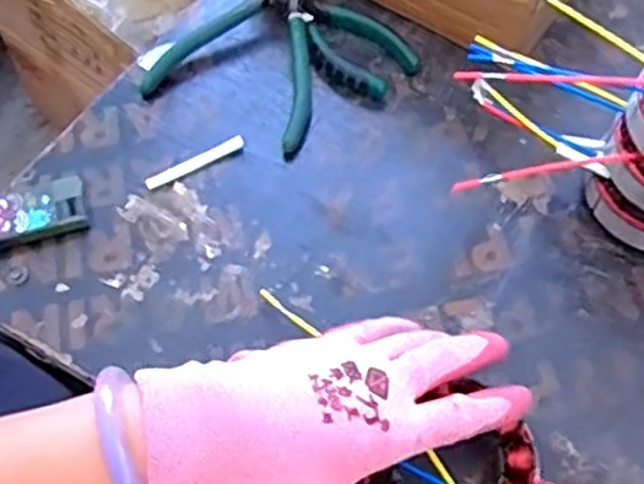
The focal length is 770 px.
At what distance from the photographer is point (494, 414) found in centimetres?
35.5

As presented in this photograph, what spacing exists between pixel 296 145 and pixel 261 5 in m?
0.114

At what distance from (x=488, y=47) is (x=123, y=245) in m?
0.248

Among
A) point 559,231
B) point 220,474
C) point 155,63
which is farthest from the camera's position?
point 155,63

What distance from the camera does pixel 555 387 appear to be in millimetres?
420

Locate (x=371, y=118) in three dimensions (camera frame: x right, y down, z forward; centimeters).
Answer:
(3.3, -8.2, 51.4)

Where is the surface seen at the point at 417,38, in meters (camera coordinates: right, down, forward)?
(0.068, -0.144, 0.547)

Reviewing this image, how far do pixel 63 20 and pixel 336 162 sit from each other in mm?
603

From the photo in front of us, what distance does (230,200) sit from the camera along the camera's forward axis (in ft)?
1.584

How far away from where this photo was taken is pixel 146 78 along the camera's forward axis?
0.523 metres

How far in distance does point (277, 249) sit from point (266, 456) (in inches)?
6.94

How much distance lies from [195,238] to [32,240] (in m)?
0.097

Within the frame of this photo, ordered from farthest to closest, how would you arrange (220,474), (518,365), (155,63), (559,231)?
(155,63), (559,231), (518,365), (220,474)

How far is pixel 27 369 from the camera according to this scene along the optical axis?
1.362ft

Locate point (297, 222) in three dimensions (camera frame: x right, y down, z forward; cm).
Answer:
(-1.5, -1.2, 47.7)

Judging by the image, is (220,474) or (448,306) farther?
(448,306)

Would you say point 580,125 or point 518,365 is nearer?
point 518,365

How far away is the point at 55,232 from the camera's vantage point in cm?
46.3

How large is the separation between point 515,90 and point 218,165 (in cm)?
20.9

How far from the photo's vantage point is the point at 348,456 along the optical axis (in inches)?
12.78

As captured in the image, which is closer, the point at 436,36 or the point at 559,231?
the point at 559,231

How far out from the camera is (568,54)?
21.55 inches

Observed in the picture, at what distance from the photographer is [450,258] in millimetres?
461
